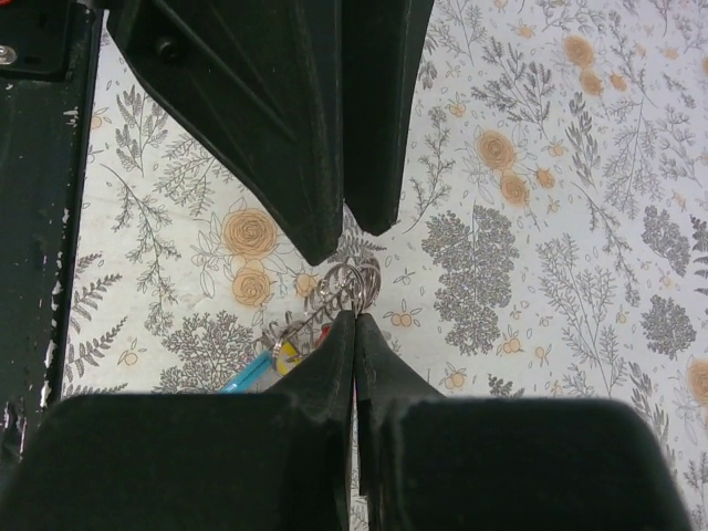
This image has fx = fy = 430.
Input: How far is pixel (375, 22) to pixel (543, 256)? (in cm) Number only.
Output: 30.9
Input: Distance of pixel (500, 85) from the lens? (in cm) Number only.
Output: 42.0
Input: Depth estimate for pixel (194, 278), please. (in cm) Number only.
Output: 29.9
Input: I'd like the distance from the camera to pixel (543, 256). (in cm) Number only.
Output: 38.1
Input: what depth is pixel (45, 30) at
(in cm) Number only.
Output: 30.8
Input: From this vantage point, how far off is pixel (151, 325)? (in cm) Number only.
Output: 28.4
